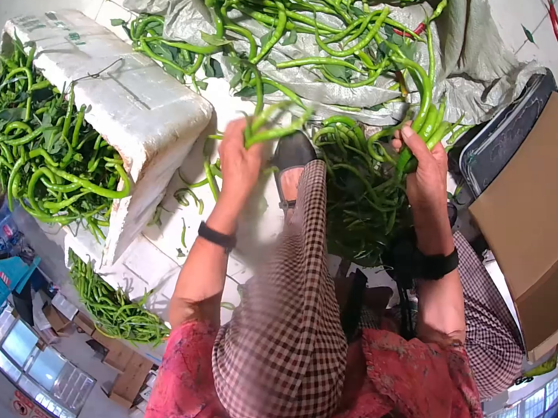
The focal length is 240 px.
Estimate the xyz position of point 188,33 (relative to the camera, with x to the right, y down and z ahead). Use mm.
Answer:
(-163, -325, 333)

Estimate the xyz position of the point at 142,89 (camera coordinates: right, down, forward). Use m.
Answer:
(-0.230, -0.202, 0.321)

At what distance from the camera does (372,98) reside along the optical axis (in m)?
0.360

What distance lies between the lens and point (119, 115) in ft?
0.831

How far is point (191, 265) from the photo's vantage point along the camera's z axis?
0.350 meters

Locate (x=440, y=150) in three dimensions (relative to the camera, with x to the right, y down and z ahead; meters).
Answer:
(0.225, -0.075, 0.270)

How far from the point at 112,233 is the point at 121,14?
51.8 centimetres

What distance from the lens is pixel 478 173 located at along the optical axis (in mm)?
333

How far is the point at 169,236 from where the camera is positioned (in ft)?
2.372

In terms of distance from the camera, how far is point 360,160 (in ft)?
1.494

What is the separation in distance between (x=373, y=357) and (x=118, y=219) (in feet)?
1.393

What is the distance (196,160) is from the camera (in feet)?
1.749

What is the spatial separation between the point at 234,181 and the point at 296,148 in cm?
14.7

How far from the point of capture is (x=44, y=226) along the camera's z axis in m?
1.149

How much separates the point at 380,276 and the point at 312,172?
1.639 feet

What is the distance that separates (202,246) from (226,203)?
0.258 ft

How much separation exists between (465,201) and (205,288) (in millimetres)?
610

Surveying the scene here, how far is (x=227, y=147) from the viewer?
355 mm
